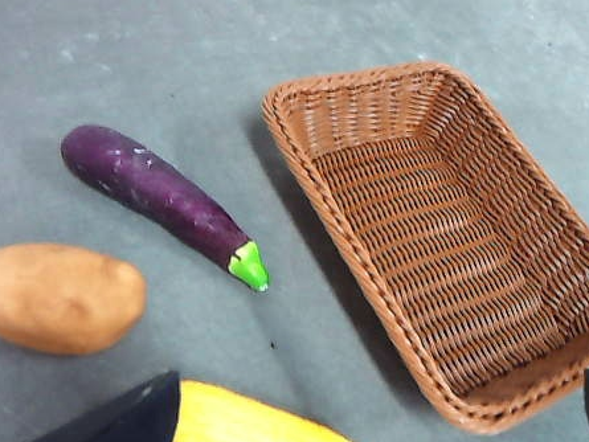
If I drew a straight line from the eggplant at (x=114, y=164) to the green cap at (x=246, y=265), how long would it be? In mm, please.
approximately 110 millimeters
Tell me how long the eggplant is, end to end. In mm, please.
approximately 154 millimeters
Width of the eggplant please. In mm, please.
approximately 35 millimeters
